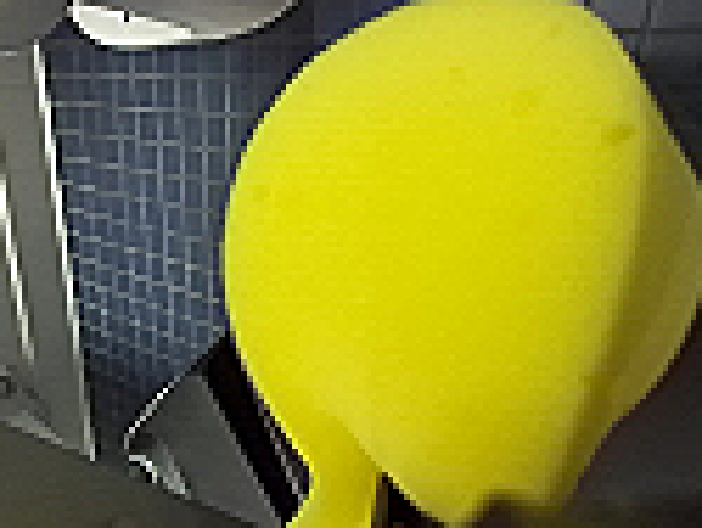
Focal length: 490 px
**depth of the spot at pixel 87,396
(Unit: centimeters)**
116.3cm.

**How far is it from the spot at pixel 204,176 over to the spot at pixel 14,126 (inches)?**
17.7in.

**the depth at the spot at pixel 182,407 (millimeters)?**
514mm.

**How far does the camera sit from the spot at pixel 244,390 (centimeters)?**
50.9cm.

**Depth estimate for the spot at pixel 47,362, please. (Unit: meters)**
1.069m.

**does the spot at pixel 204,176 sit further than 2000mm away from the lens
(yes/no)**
No.

